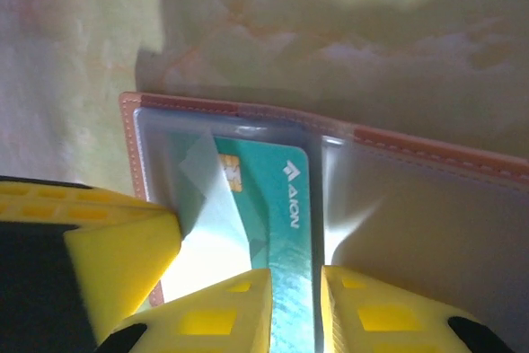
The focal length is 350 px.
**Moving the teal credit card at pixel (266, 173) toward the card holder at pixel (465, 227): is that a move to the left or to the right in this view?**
Right.

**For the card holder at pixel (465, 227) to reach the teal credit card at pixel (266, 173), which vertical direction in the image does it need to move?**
Up.

